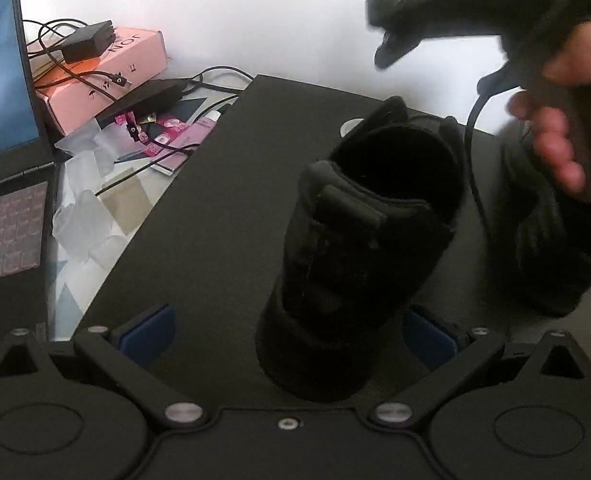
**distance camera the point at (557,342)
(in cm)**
7.8

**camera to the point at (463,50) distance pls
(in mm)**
340

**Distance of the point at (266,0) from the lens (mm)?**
362

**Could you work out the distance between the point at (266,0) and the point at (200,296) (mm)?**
349

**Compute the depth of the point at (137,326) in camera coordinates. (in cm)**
10.8

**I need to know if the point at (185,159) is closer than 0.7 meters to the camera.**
Yes.

